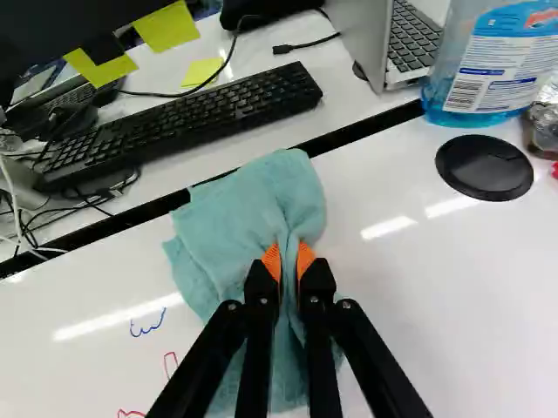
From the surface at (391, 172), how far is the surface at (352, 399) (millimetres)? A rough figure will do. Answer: It comes to 216mm.
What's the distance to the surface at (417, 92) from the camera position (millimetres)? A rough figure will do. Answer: I'd estimate 281mm.
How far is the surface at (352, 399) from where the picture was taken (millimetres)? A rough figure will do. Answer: Looks like 153mm.
